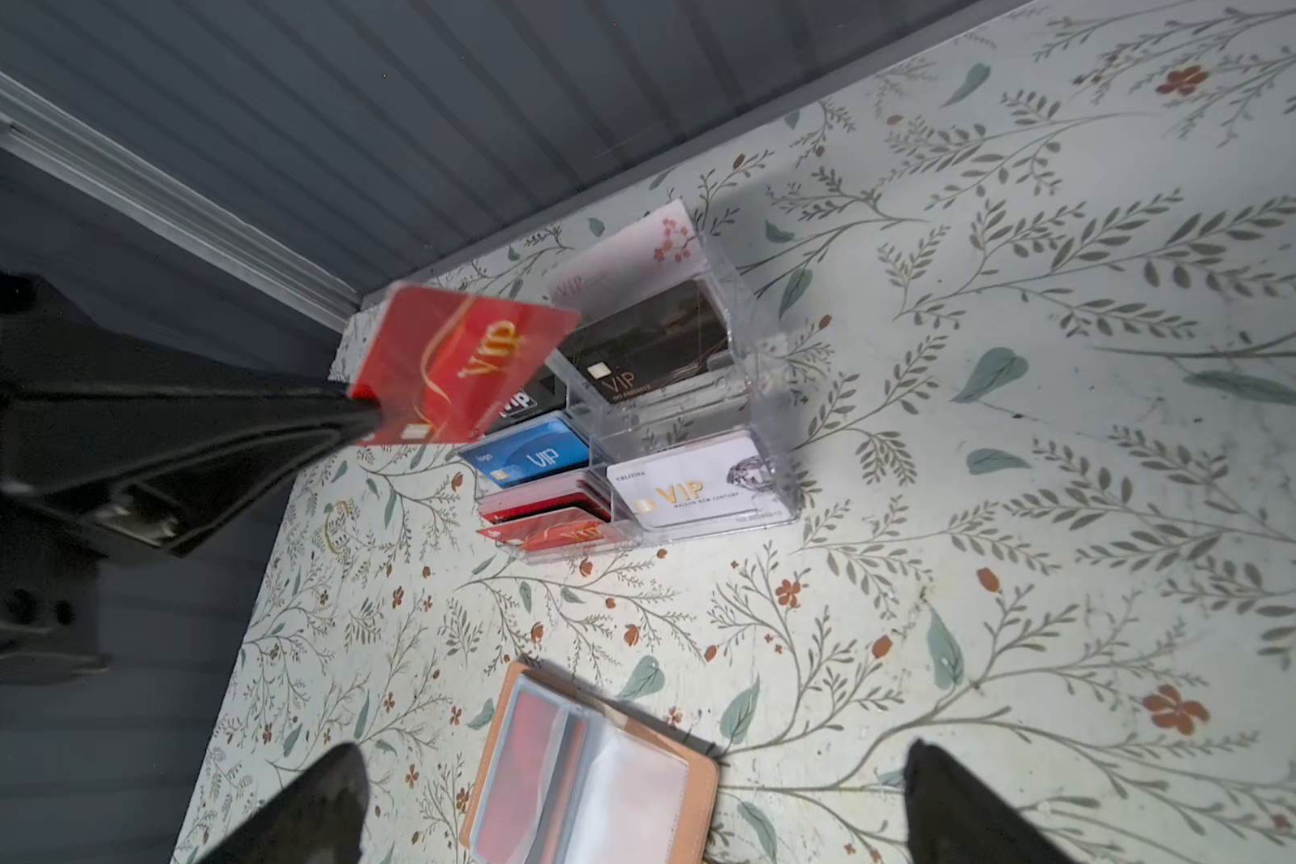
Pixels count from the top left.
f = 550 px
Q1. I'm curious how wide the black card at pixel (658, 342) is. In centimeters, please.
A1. 4.7

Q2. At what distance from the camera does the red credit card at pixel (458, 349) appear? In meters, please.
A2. 0.158

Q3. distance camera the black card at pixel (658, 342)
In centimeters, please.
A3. 27.4

